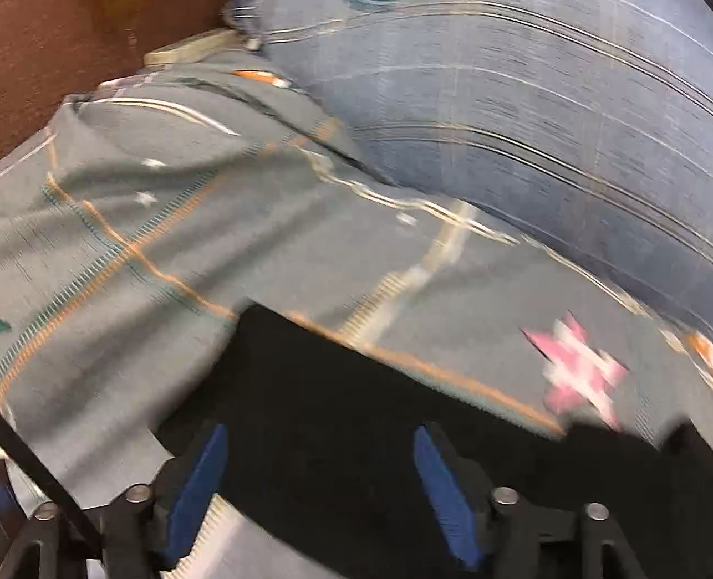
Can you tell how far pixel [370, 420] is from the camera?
18.2 cm

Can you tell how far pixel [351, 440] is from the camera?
17.5 cm

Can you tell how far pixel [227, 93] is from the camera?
32.6 cm

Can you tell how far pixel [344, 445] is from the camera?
17.3 cm

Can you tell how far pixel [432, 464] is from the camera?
9.3 cm

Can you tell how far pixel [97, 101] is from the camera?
28.2 cm

